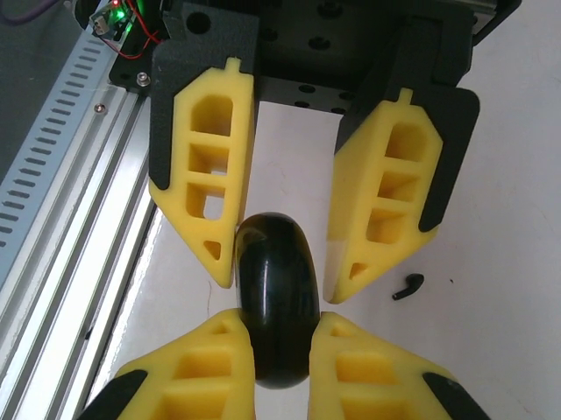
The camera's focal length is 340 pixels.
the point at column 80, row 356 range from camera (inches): 10.4
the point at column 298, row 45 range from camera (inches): 4.2
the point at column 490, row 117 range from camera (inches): 15.0
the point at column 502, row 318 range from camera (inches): 12.2
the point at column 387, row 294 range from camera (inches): 12.0
